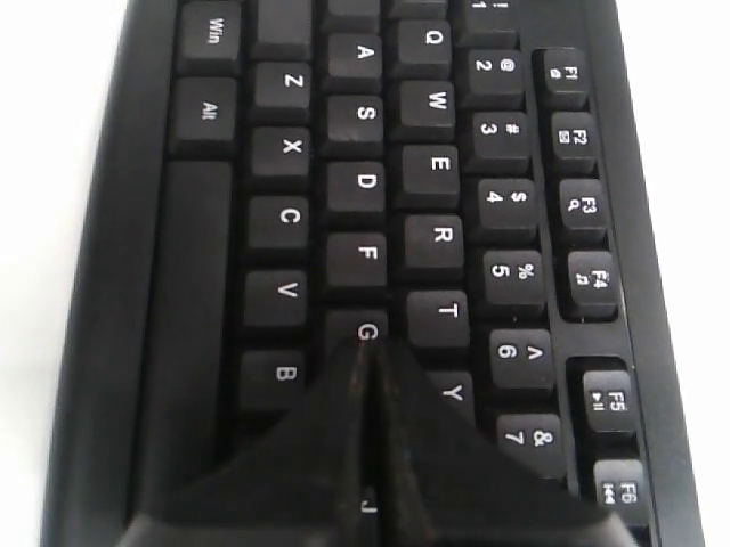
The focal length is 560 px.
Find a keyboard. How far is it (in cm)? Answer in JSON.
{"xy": [325, 171], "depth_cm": 14.2}
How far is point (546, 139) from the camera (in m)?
0.15
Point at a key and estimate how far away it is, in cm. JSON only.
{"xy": [203, 101], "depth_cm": 14.6}
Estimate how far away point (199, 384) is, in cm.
12.6
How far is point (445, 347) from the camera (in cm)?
13.0
